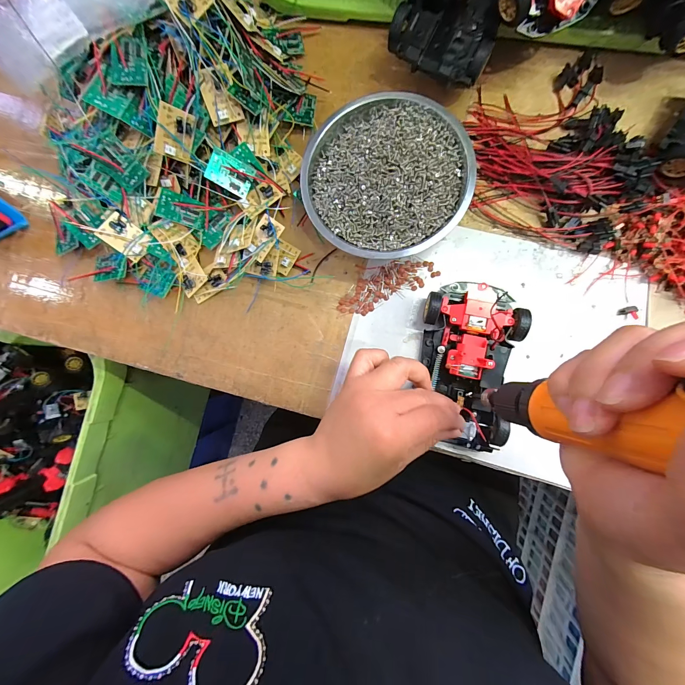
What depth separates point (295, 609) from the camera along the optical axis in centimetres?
17.3

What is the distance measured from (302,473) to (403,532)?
113 millimetres

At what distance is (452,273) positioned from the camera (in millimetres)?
297

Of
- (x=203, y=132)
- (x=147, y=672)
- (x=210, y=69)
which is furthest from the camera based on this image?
(x=203, y=132)

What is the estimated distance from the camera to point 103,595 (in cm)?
18.8

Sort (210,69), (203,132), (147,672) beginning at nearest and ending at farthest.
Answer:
(147,672)
(210,69)
(203,132)

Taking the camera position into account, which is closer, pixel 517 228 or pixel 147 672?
pixel 147 672

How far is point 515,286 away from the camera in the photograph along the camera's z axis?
0.29m

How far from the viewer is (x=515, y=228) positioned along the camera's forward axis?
0.964ft

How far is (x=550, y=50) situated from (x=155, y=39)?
0.36 m

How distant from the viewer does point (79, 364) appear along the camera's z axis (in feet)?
1.66

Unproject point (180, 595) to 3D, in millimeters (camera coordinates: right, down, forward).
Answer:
(-93, 145, 176)

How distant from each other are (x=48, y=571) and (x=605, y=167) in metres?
0.52

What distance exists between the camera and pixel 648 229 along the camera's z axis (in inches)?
10.75

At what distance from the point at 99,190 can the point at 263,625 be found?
36.8cm

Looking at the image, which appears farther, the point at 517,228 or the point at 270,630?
the point at 517,228

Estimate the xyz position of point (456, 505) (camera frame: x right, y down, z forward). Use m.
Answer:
(0.121, 0.174, 0.328)

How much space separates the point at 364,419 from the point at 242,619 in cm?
12.8

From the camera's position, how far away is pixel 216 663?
15.3cm

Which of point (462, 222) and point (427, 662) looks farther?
point (462, 222)

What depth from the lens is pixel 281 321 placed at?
1.032 ft

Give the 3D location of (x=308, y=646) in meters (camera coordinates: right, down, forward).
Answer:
(-0.018, 0.158, 0.160)

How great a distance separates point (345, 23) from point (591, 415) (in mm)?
418
